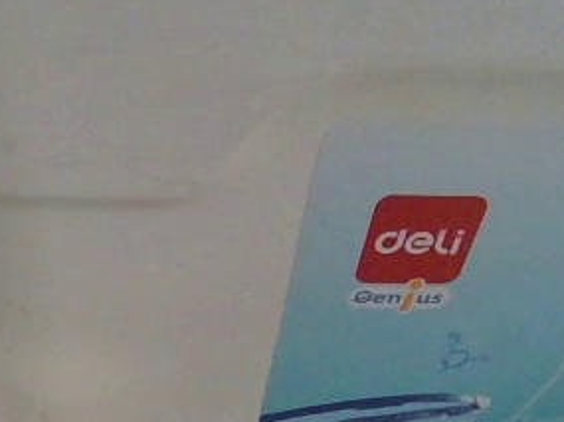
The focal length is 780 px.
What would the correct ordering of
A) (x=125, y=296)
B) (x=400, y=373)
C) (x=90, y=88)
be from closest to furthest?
(x=90, y=88) → (x=125, y=296) → (x=400, y=373)

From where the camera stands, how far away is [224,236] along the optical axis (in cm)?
10.1

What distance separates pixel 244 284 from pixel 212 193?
1.7cm

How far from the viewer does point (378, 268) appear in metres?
0.111

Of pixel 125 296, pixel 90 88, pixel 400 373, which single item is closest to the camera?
pixel 90 88

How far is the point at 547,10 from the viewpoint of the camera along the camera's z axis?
0.291 feet

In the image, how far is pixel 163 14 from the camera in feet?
0.258

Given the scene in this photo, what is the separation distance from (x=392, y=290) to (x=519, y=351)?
2.7 cm

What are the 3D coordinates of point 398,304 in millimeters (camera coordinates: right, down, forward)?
(17, 14, 117)

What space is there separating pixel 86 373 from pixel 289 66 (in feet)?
0.187

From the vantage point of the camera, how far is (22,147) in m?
0.085

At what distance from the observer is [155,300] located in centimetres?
10.6

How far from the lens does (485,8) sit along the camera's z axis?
8.7 centimetres

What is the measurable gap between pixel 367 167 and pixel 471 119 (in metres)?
0.013

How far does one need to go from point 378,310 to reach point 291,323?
1.3 centimetres

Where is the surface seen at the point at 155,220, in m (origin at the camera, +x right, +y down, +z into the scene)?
(-0.016, 0.001, 0.096)

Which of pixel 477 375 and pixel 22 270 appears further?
pixel 477 375

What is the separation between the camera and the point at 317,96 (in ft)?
0.295

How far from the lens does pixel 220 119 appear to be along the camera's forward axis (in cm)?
8.9

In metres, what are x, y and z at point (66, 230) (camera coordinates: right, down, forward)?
(-0.026, 0.002, 0.094)

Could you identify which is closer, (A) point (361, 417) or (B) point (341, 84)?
(B) point (341, 84)

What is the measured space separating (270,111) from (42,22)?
27 mm
